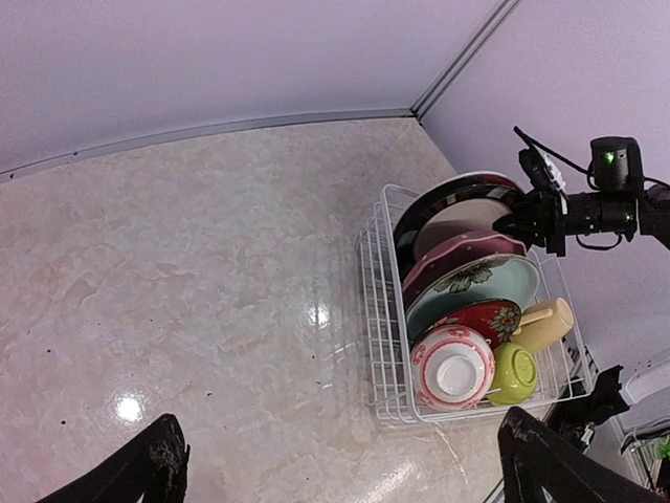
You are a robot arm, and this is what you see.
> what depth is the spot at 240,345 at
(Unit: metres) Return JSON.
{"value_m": 0.412}
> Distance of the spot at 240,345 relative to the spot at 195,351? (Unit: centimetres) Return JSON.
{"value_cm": 5.4}
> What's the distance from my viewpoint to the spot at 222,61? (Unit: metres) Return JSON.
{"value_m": 0.473}
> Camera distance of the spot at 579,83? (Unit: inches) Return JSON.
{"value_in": 23.2}
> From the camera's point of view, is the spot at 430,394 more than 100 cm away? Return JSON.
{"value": false}
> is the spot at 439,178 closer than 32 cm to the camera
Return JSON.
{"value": false}
